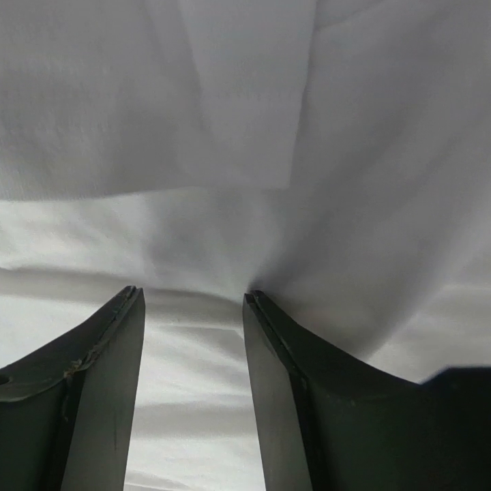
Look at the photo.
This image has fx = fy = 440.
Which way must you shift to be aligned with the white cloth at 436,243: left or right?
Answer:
right
